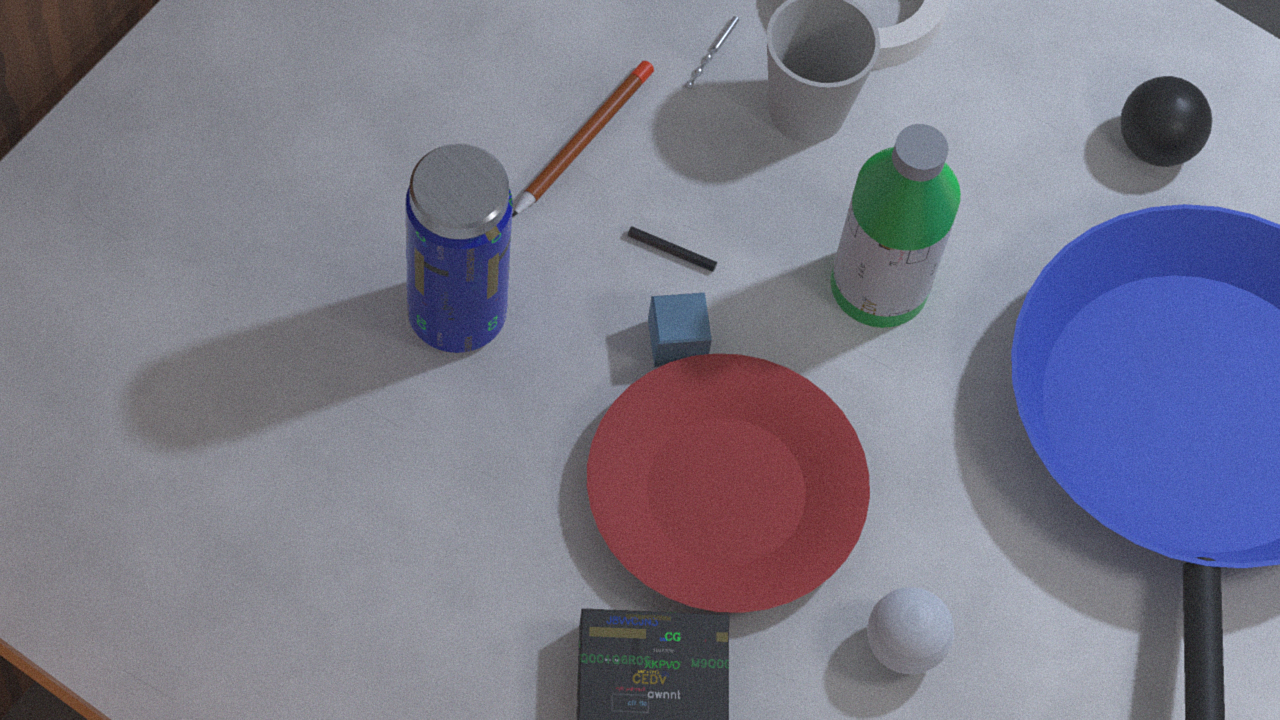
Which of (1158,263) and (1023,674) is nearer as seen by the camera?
(1023,674)

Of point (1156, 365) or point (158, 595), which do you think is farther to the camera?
point (1156, 365)

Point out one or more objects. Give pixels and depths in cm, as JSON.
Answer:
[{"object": "bottle", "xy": [896, 229], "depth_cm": 154.4}, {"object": "pen", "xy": [584, 136], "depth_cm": 168.1}]

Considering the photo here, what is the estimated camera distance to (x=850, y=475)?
5.187ft

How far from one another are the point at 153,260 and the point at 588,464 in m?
0.30

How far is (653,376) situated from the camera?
5.245 feet

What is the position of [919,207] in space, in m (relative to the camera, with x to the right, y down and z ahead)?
(0.159, -0.087, 1.535)

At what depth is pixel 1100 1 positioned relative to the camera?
176.7 cm

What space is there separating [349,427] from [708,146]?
11.62 inches

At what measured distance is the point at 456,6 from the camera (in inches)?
68.13

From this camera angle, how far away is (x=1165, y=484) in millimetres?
1605

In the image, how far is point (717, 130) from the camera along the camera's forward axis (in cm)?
170.1

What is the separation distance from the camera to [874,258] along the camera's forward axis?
1.58 metres

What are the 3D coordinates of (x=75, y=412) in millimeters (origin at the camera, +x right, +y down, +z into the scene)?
(-331, 31, 1582)

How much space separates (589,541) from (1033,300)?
0.30 metres

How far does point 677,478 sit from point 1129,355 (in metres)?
0.29

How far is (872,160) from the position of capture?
1.56 m
